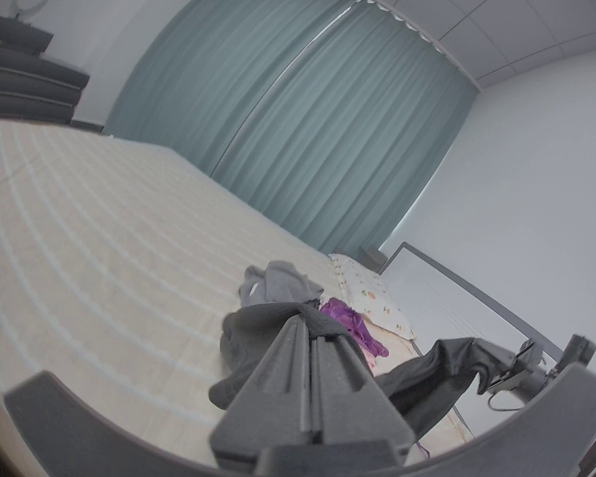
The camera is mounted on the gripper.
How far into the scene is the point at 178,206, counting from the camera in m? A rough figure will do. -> 0.7
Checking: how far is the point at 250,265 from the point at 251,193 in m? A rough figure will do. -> 1.1
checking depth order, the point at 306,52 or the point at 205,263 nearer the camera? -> point at 205,263
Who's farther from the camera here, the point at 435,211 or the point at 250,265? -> point at 435,211
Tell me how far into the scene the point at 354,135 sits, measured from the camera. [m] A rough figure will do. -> 1.5
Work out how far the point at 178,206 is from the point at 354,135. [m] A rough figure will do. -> 1.5
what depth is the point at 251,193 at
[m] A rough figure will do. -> 1.6
